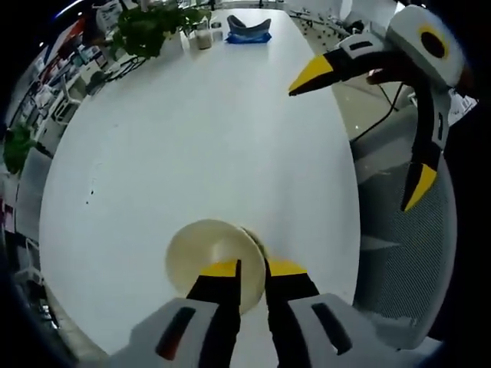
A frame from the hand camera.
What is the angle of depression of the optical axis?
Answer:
71°.
